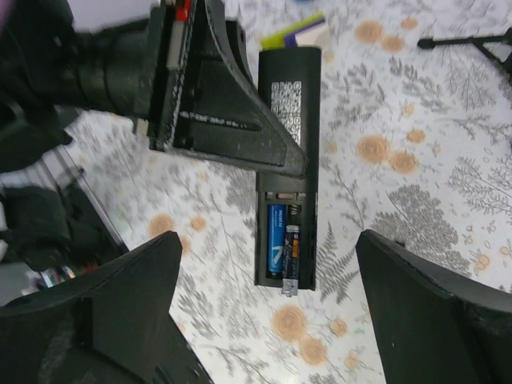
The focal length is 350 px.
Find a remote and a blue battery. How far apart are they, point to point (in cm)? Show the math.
Remote: at (288, 103), depth ≈ 21.1 cm
Blue battery: at (276, 238), depth ≈ 21.5 cm
Difference across the image ≈ 8.3 cm
Depth difference = 21.5 - 21.1 = 0.4 cm
Straight-line distance = sqrt(difference across the image^2 + depth difference^2) = sqrt(8.3^2 + 0.4^2) = 8.3 cm
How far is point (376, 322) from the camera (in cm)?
12.4
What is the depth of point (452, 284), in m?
0.086
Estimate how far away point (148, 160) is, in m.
0.517
